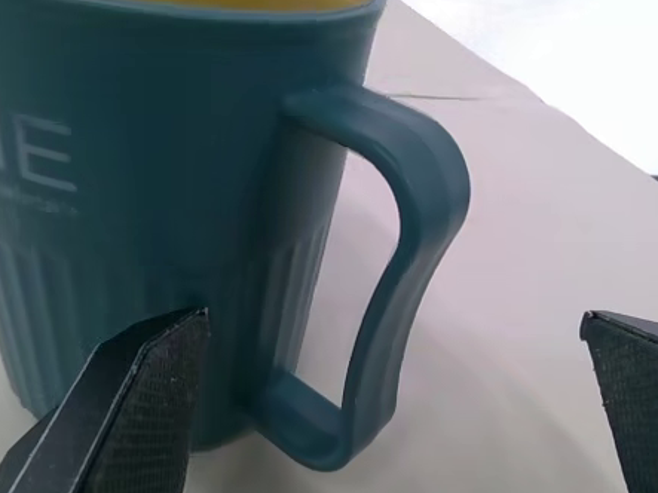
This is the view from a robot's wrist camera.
A straight line from pixel x=287, y=156 to the loop handle seen at x=383, y=291 would be 2.5 cm long.
The direct distance between pixel x=278, y=156 and pixel x=211, y=469 works out to 7.3 cm.
Between pixel x=479, y=446 and pixel x=208, y=224, the distance is 9.4 cm.
The range from the camera to pixel x=479, y=446 is 14.5 cm.
The range from the camera to the loop handle seen at x=383, y=291 is 8.6 cm.
Relative to the camera, pixel x=369, y=410 sits at a depth of 10.1 cm.
Pixel x=369, y=410 and pixel x=199, y=340 are 3.3 cm apart.
